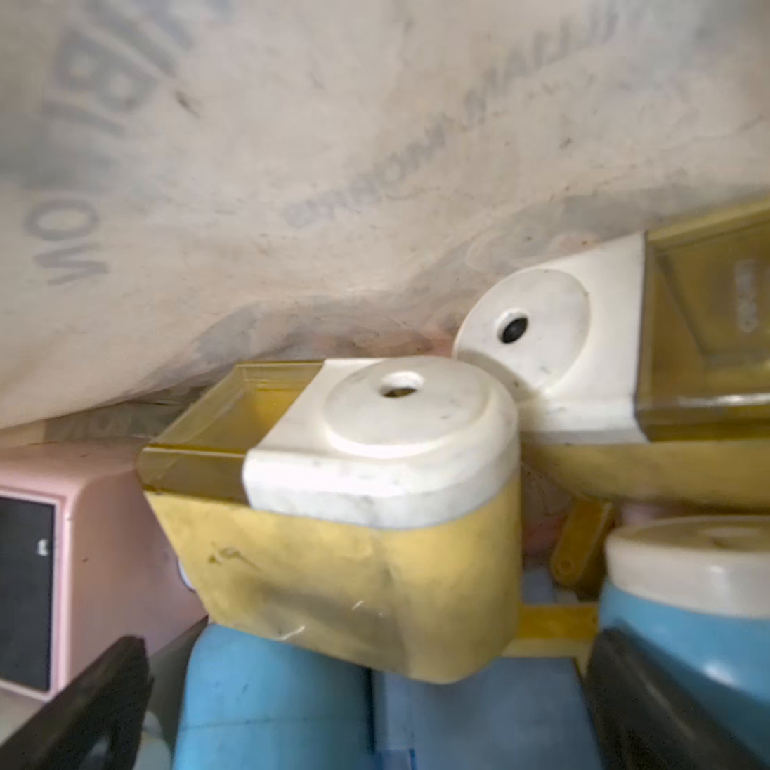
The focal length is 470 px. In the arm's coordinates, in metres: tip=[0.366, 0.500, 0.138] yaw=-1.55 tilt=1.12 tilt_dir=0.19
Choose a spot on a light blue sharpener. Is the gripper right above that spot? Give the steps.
Light blue sharpener: at (275, 736)
Spot straight below the gripper: (427, 703)
Offset right in the picture: about -0.037 m
Offset up in the picture: about -0.008 m
Picture right, in the arm's axes = (cos(yaw), sin(yaw)) = (cos(-1.55), sin(-1.55)) = (0.021, -1.000)
Picture up, in the arm's axes = (-sin(yaw), cos(yaw)) = (1.000, 0.021)
Move = offset right * picture right + offset up * picture up = -0.037 * (0.021, -1.000) + (-0.008) * (1.000, 0.021) = (-0.009, 0.037) m
Target = tip + move = (0.366, 0.500) + (-0.009, 0.037) = (0.357, 0.537) m
Distance to move = sqrt((-0.009)^2 + 0.037^2) = 0.038 m
Lined up (within 0.02 m)? 0.038 >= 0.02, so no
